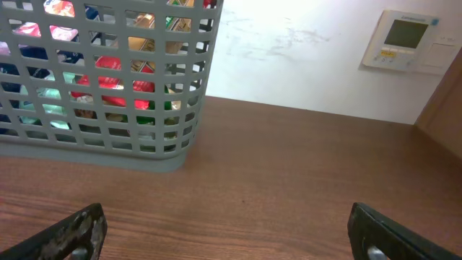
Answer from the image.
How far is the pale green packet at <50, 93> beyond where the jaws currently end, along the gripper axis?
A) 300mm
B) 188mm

B

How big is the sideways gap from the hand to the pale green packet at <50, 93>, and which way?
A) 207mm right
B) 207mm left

B

